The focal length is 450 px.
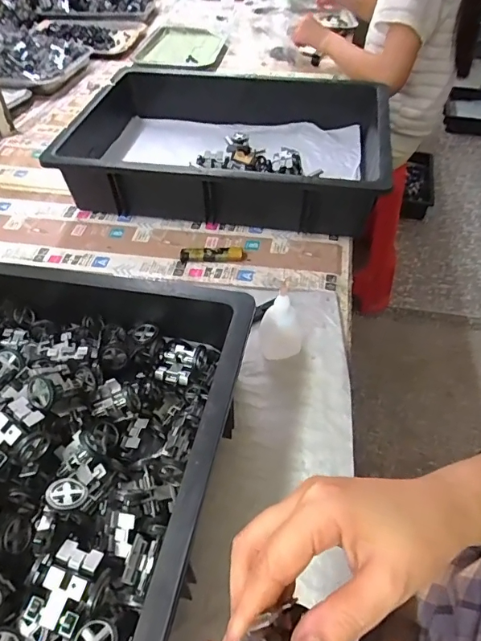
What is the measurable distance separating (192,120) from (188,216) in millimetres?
269

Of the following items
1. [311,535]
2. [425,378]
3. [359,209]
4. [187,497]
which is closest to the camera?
[311,535]

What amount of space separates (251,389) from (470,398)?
39.71 inches

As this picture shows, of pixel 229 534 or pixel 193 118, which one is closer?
pixel 229 534

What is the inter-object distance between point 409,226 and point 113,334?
153.6 cm

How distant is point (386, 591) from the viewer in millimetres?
194

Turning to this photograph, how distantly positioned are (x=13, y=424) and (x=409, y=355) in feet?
4.046

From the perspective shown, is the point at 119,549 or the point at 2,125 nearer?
the point at 119,549

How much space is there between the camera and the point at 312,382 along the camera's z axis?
1.489 feet

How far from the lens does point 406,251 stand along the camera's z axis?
1.636m

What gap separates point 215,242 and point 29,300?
0.245 meters

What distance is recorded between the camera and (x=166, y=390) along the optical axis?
0.434m

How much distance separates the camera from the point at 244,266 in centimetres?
56.7

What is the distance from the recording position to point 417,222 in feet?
5.726

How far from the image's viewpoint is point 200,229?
0.619 metres

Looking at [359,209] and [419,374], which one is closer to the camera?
[359,209]

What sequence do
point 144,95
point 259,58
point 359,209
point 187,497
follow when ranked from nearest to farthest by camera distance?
point 187,497 → point 359,209 → point 144,95 → point 259,58

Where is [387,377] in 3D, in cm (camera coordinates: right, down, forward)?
(42.8, 16.5, 130.5)

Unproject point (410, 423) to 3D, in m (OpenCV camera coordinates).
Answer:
(0.455, 0.277, 1.198)

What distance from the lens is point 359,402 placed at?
125.6 cm

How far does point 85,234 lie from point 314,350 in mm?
358

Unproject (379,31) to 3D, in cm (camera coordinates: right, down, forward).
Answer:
(28.8, -60.0, 92.9)

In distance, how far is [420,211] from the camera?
1.758m
